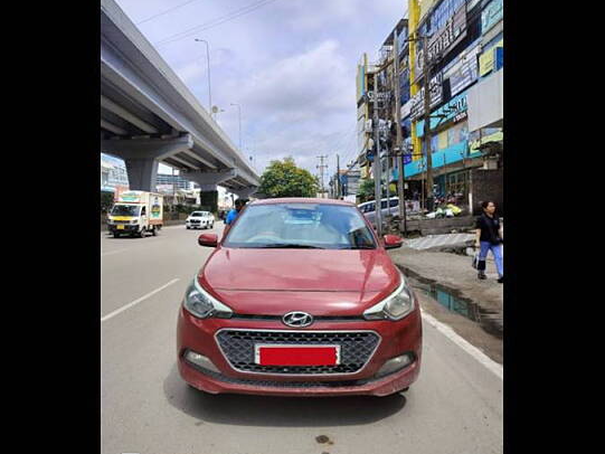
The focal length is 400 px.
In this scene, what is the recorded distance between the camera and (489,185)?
58.6 feet

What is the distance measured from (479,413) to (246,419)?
4.38 ft

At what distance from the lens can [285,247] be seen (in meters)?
3.04

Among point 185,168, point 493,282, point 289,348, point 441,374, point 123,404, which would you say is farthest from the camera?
point 185,168

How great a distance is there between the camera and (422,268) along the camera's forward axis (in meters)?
8.93

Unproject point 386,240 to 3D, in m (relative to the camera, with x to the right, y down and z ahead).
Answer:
(0.77, 0.13, 3.68)

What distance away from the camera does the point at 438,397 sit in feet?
8.29

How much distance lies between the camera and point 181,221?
153 feet

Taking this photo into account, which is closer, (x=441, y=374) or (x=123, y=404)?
(x=123, y=404)

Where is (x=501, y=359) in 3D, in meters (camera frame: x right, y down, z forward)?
(1.61, 1.07, 3.25)

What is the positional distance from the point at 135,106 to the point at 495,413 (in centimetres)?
2512

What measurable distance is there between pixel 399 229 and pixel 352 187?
54851mm

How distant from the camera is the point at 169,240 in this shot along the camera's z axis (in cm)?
1800

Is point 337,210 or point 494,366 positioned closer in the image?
point 494,366

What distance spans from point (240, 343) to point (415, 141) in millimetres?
35534

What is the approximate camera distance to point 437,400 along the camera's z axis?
2.47 meters

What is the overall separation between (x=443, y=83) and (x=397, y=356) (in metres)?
30.9

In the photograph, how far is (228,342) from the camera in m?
2.10

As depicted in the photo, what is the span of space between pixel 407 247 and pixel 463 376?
35.5 ft

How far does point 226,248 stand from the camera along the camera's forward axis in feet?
10.2

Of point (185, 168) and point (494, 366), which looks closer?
point (494, 366)

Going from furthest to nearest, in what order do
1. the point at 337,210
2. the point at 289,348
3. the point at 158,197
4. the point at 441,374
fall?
the point at 158,197 → the point at 337,210 → the point at 441,374 → the point at 289,348

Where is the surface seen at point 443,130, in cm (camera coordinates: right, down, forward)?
(1048, -720, 2962)
